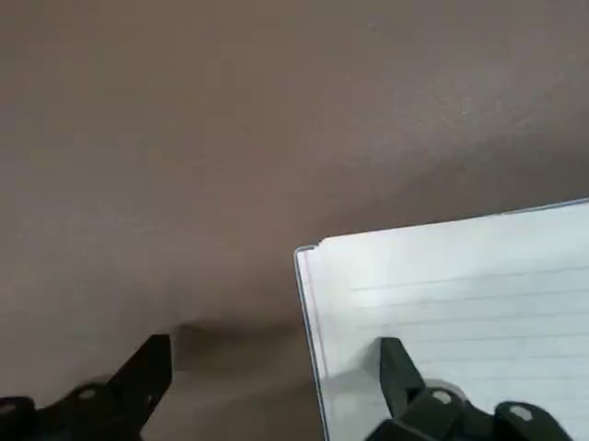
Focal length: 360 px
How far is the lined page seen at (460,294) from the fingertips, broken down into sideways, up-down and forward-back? 7.3 cm to the right, 2.5 cm up, 1.1 cm back
